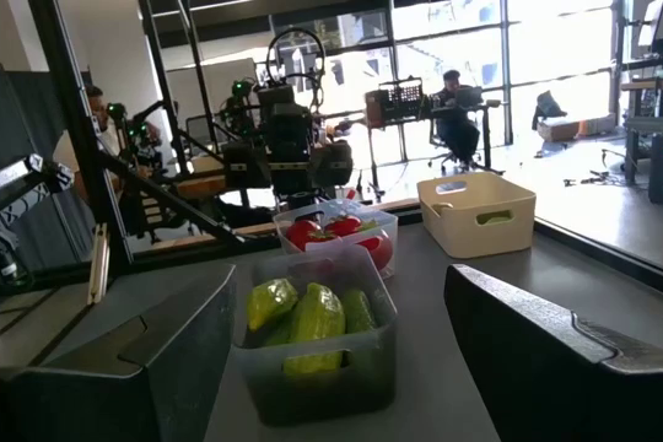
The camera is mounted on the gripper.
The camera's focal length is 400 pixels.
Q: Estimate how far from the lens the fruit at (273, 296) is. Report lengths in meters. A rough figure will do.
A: I'd estimate 0.39m.
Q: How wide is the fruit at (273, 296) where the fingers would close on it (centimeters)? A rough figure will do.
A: That'd be about 4cm.
